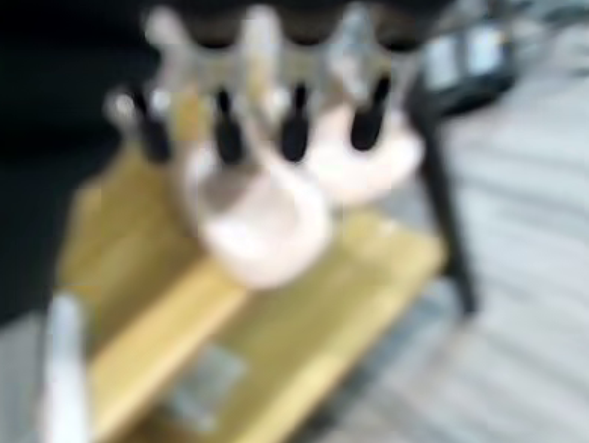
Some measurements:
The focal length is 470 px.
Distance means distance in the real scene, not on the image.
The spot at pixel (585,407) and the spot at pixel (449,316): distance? 15.1 cm
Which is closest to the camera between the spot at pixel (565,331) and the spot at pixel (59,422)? the spot at pixel (59,422)
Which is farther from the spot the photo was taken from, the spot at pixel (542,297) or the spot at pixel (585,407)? the spot at pixel (542,297)
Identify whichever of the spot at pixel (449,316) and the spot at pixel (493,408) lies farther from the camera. the spot at pixel (449,316)
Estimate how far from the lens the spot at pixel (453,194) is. 43.7 cm
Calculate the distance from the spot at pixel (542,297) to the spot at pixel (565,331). 4.5 cm
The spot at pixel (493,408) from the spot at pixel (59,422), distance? 38.4 cm
